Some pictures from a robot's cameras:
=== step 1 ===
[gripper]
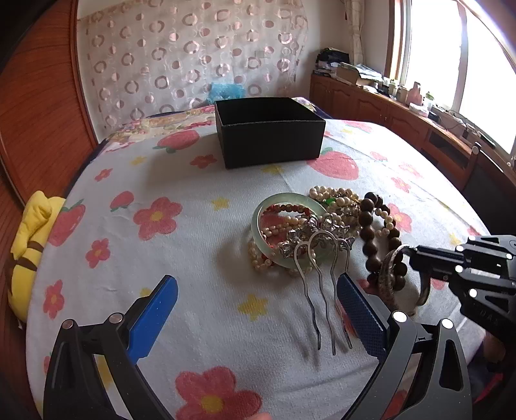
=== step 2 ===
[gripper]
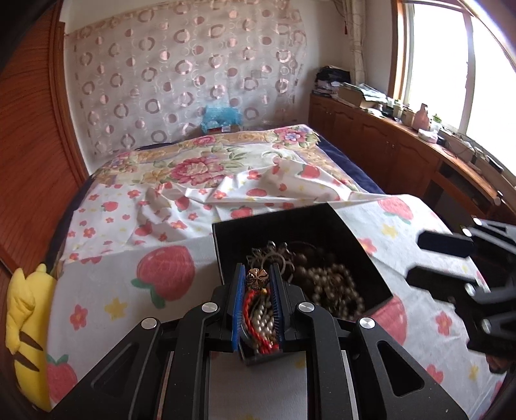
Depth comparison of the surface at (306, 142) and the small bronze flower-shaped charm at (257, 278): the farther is the surface at (306, 142).
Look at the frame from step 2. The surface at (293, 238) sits 21.7 cm from the camera.
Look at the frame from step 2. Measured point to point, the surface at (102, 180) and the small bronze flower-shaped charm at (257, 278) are 105.6 cm apart.
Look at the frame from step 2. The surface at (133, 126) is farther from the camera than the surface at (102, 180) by 67.9 cm.
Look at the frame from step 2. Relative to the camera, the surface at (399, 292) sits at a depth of 18.1 cm.
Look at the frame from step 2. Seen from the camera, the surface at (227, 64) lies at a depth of 139.0 cm.
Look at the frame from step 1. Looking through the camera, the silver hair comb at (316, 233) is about 13.7 cm away.
